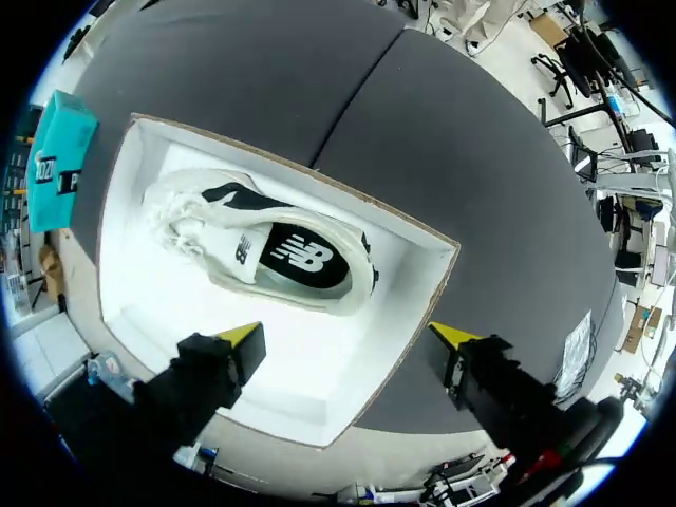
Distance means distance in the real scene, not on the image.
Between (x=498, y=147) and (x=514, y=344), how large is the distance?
1.223 feet

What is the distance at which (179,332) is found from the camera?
26.5 cm

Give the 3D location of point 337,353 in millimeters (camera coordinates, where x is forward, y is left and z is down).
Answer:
(285, 7, 145)

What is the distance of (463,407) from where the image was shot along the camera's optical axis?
0.06 m

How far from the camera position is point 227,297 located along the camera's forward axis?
264mm

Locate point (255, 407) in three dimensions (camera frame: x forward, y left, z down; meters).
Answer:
(0.222, 0.116, 0.209)

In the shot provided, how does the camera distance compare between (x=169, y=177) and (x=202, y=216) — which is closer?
(x=202, y=216)

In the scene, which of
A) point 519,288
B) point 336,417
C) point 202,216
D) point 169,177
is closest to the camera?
point 202,216

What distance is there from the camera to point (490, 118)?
0.834 ft

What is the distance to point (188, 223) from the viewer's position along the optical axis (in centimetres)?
16.2

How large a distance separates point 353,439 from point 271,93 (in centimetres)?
60.9

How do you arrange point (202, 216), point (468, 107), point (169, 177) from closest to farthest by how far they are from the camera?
point (202, 216), point (169, 177), point (468, 107)

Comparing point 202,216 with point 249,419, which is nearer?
point 202,216

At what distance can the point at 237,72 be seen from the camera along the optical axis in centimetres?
22.2

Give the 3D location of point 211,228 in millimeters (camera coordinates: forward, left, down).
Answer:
(164, 110, -17)

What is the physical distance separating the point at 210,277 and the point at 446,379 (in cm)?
17.9

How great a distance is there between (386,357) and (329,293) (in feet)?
0.29

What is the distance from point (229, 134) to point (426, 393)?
512 mm

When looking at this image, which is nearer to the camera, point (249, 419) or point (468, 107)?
point (249, 419)

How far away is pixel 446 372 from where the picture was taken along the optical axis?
7.9 centimetres

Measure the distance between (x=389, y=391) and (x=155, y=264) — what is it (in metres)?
0.43

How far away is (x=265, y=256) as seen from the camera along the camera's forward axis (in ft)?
0.72

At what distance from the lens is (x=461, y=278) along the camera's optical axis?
28.5 cm
